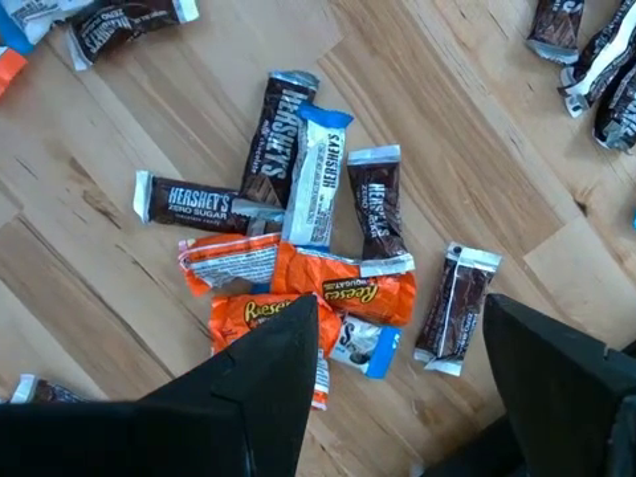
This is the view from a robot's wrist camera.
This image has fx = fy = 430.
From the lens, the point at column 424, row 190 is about 10.1 in away.
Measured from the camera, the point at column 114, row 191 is 10.9 in away.
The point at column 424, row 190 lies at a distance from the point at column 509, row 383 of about 7.2 in.
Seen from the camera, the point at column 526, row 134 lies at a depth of 9.7 in.
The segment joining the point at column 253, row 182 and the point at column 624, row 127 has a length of 8.5 in.
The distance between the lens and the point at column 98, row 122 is 10.8 in.
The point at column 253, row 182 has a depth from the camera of 10.0 in.
